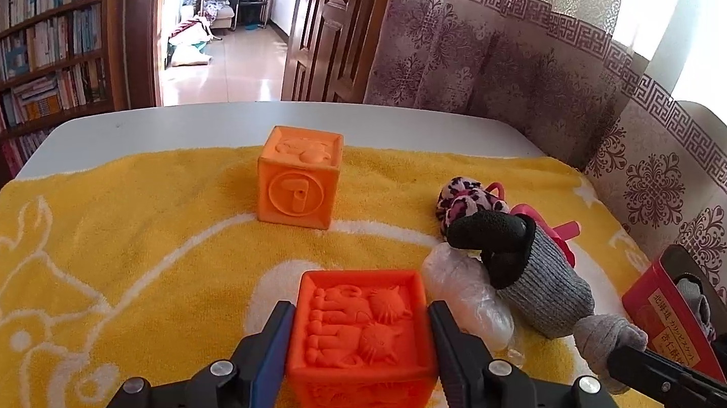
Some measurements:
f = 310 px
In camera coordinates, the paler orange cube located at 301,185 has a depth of 7.9in.
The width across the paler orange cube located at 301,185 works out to 2.1in.
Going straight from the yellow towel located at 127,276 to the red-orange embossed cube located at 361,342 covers 6.1in.
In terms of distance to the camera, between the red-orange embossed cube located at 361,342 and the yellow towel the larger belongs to the yellow towel.
